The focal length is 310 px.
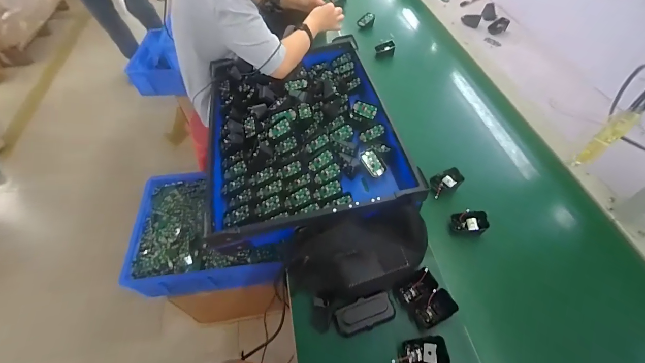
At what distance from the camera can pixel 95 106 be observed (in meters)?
1.883

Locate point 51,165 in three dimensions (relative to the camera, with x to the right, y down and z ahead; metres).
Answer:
(-1.509, -0.089, 1.698)

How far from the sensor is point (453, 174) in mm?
701

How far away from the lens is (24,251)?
142.3 cm

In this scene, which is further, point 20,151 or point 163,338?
point 20,151

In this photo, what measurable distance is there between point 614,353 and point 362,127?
2.383ft

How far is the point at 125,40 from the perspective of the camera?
2049 mm

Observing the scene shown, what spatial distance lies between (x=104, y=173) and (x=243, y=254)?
1284 mm

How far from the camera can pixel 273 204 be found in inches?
26.45

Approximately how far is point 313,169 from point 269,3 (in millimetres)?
710

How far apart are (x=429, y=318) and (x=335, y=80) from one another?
25.75 inches

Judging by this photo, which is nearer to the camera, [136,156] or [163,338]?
[163,338]

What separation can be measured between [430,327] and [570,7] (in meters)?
1.276

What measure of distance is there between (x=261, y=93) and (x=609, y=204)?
2.756ft

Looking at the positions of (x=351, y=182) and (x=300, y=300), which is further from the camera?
(x=351, y=182)

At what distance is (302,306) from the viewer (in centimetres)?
56.9

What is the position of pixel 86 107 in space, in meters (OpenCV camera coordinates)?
(-1.455, -0.459, 1.881)

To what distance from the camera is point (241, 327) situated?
1.183 meters

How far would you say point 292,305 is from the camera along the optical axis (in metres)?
0.577

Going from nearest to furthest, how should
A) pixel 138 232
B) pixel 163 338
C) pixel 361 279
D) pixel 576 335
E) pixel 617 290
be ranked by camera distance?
pixel 361 279
pixel 617 290
pixel 576 335
pixel 138 232
pixel 163 338

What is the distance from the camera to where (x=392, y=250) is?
0.561 m

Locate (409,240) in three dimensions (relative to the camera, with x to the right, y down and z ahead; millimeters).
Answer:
(162, 110, 568)

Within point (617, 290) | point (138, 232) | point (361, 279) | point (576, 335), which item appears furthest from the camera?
point (138, 232)
